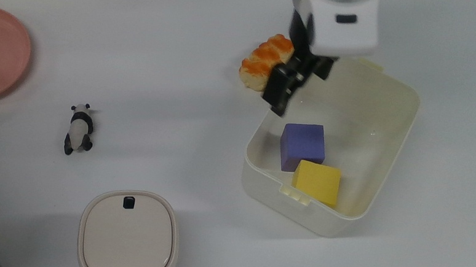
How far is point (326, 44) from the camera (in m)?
0.549
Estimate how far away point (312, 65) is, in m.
0.669
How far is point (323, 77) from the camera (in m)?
0.768
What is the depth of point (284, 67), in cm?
64.7
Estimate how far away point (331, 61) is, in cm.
74.0
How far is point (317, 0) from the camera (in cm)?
55.8
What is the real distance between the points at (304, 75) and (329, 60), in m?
0.084
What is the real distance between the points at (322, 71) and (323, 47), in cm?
21.5
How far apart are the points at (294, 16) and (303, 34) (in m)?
0.026
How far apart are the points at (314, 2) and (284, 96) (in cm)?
14.3
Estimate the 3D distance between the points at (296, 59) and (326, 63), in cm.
10.5
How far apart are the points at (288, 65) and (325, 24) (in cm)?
10.4
